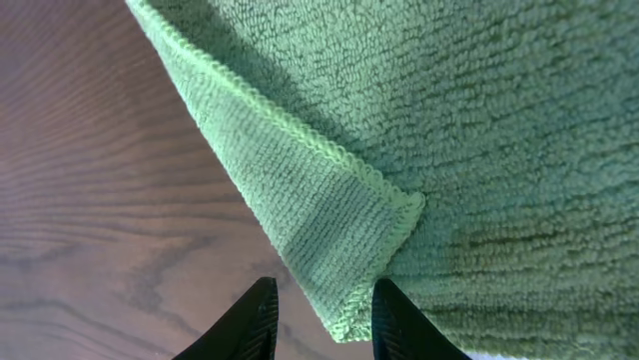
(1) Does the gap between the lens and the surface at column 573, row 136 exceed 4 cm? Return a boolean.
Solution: true
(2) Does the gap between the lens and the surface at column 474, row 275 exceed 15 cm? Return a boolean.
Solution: false
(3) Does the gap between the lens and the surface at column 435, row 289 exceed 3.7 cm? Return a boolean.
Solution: true
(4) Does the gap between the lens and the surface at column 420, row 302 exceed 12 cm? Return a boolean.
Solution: false
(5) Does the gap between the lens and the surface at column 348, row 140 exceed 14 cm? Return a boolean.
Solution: false
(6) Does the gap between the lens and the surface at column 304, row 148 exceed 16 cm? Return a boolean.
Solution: false
